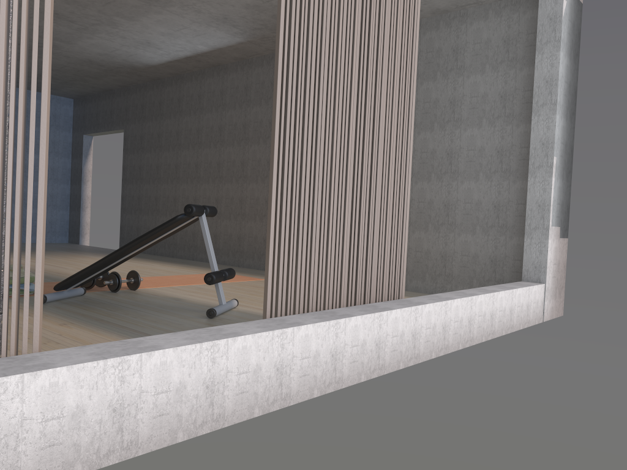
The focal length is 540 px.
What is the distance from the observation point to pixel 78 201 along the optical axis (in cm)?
1024

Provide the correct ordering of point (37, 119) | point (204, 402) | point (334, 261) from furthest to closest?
point (37, 119)
point (334, 261)
point (204, 402)

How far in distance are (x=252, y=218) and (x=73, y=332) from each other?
421cm

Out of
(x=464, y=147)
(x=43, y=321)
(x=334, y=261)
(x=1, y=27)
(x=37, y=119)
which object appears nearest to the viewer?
(x=1, y=27)

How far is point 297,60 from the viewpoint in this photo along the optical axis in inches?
94.0

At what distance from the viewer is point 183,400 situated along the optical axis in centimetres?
174

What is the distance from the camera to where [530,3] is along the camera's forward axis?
188 inches

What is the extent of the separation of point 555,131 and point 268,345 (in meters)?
3.35

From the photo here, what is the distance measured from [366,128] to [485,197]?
8.66 feet

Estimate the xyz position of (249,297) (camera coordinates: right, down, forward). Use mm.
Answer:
(-540, 529, 4579)

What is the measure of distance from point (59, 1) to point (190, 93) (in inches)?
104

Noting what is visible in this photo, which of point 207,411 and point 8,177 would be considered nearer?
point 8,177

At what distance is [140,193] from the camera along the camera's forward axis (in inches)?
348

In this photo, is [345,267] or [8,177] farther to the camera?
[345,267]

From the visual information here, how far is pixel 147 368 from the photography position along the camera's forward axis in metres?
1.63

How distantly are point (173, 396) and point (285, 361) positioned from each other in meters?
0.51

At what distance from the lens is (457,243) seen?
5.21 meters

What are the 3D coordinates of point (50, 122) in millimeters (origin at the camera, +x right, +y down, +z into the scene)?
(-4901, -2094, 10120)

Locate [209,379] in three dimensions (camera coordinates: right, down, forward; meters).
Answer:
(-0.35, 0.48, 1.82)

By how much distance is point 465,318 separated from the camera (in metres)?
3.29

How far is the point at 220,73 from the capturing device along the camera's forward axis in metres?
7.56

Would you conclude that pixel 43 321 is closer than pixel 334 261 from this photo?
No

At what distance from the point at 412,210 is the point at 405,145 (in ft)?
8.33
